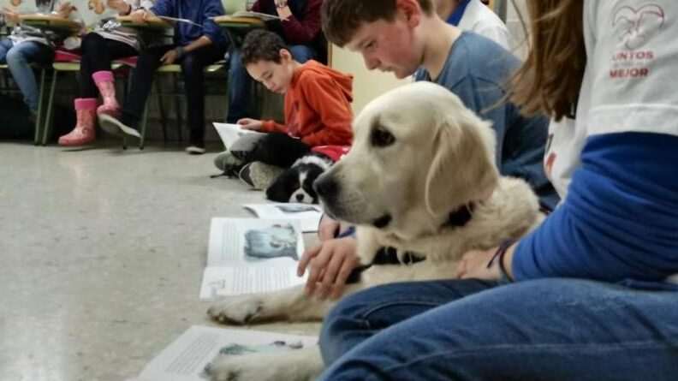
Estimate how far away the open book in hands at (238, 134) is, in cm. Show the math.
Edges: (215, 129), (264, 134)
Actual size ≈ 24.7 cm
Size in pixels = sqrt((264 - 215)^2 + (134 - 129)^2) = 49 px
Focal length ≈ 680 px
Depth = focal length * actual size / size in pixels = 680 * 24.7 / 49 = 342.8 cm
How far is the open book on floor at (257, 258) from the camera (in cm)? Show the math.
Edges: (202, 278), (303, 278)
Actual size ≈ 28.1 cm
Size in pixels = 303 - 202 = 101 px
Depth = focal length * actual size / size in pixels = 680 * 28.1 / 101 = 189.2 cm
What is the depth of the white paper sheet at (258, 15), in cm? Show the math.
Edges: (234, 13), (279, 19)
Actual size ≈ 30.0 cm
Size in pixels = sqrt((279 - 234)^2 + (19 - 13)^2) = 45 px
Depth = focal length * actual size / size in pixels = 680 * 30.0 / 45 = 453.3 cm
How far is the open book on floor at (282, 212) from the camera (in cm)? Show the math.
Edges: (243, 207), (321, 215)
Actual size ≈ 29.4 cm
Size in pixels = sqrt((321 - 243)^2 + (215 - 207)^2) = 78 px
Depth = focal length * actual size / size in pixels = 680 * 29.4 / 78 = 256.3 cm
